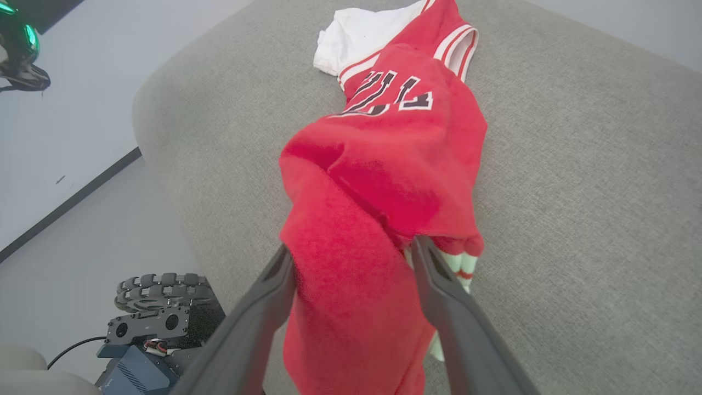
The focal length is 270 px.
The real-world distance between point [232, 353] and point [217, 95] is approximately 380 mm.
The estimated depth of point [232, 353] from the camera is 62 mm.
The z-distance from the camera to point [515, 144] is 228 mm.
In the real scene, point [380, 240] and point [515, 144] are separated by 185 mm, point to point.
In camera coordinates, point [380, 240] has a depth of 109 mm.
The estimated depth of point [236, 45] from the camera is 406 mm.
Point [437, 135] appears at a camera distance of 135 mm.
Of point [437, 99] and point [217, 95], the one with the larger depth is point [217, 95].
